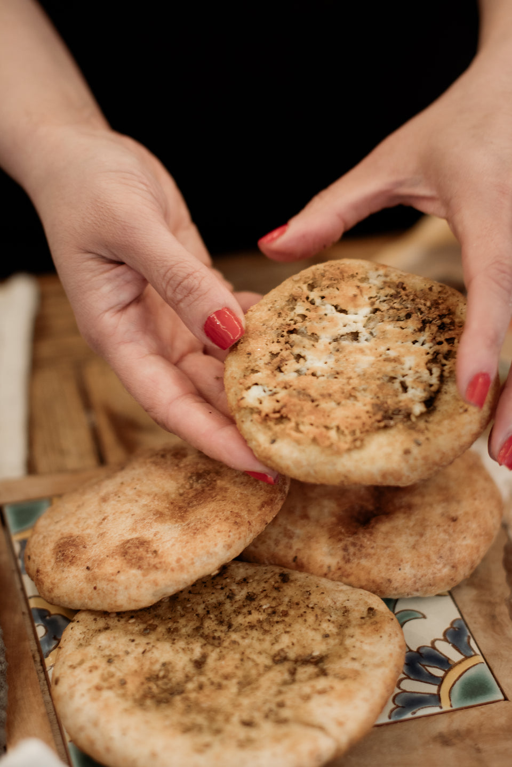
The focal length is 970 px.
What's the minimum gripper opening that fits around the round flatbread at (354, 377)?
10.8 centimetres
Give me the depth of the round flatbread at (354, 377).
38.5 centimetres
